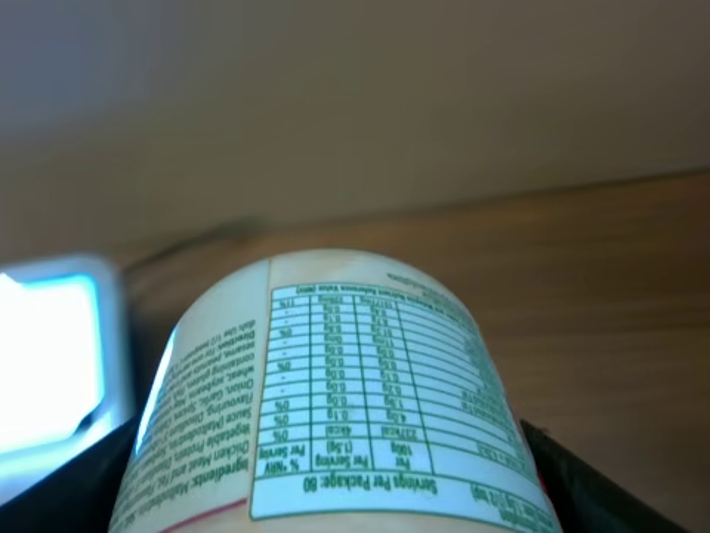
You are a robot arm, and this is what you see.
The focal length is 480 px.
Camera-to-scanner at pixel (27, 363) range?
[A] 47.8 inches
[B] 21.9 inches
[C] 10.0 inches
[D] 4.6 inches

C

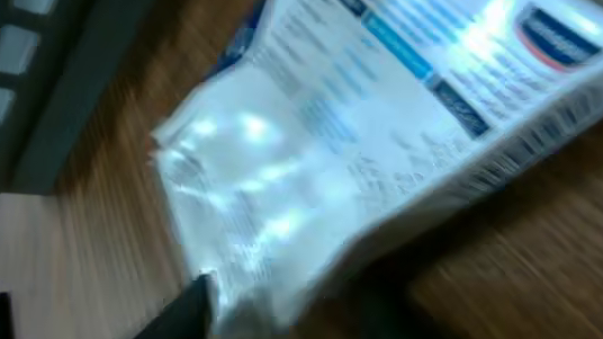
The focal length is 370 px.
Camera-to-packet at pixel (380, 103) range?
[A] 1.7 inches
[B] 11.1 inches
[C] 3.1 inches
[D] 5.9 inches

C

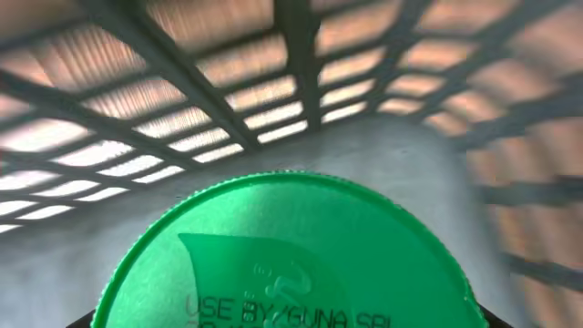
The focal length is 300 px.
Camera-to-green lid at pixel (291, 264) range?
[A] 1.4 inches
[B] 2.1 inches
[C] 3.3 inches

B

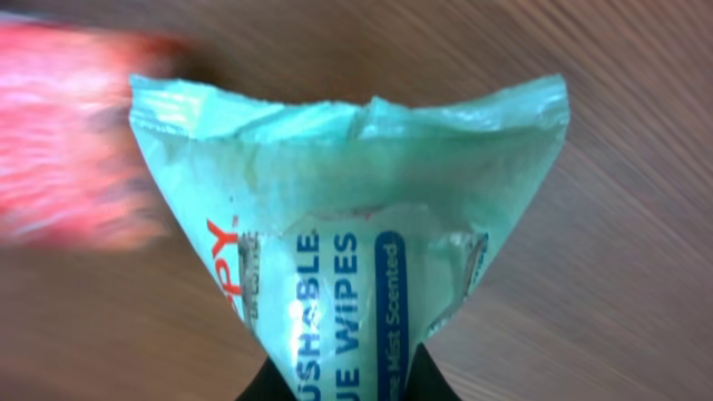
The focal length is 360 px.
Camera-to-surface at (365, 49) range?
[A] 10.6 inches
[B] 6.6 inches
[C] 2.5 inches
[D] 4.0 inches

D

